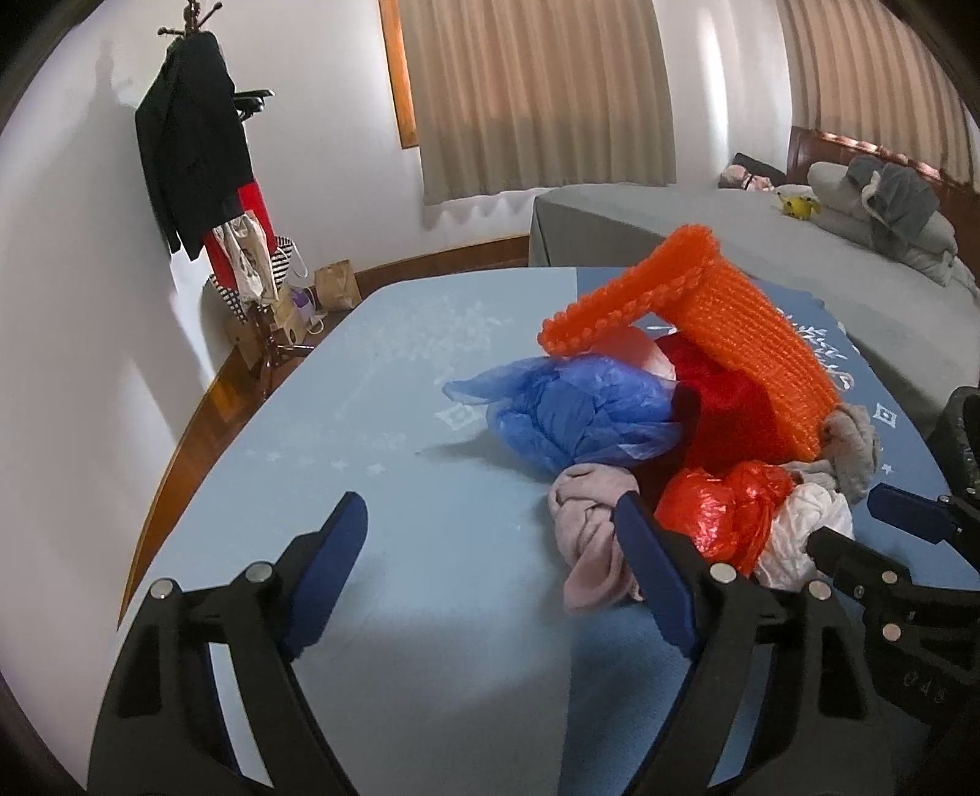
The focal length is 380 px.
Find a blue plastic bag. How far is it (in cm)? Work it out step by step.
Position in the image: (559, 413)
Opposite edges: (557, 358), (569, 466)
Span in pixels = sqrt((569 - 557)^2 + (466 - 358)^2) = 109 px
True span ≈ 5.0 cm
Depth = focal length * true span / span in pixels = 380 * 5.0 / 109 = 17.4 cm
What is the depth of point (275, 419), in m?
0.28
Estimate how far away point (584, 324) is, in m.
0.16
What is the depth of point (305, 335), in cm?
170.7
